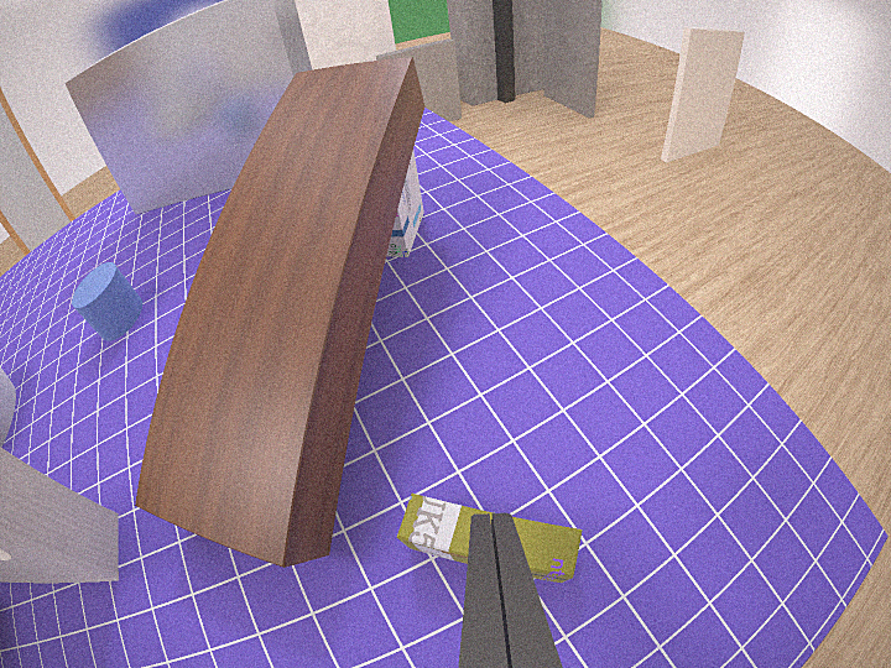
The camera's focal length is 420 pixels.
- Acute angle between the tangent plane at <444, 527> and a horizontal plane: 0°
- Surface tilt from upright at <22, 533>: 0°
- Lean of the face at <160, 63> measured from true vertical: 0°
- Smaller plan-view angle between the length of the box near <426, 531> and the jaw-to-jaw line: 17°
